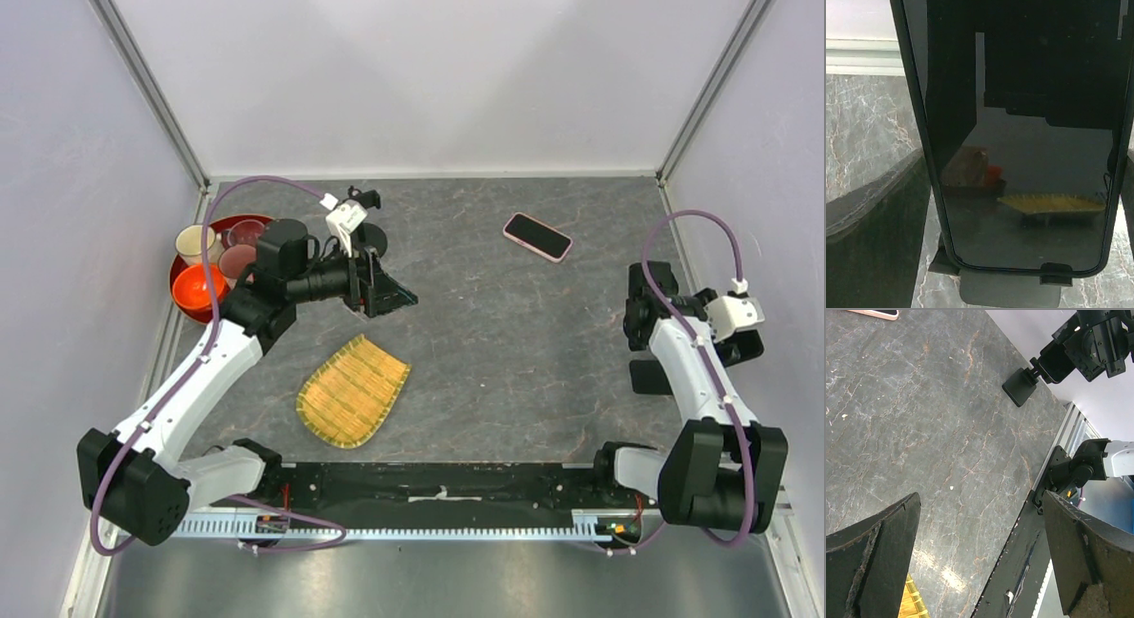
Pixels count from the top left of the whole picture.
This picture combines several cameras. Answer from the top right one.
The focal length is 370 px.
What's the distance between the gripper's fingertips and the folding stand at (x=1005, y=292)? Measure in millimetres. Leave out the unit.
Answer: 150
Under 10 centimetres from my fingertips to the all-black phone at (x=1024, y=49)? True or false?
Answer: True.
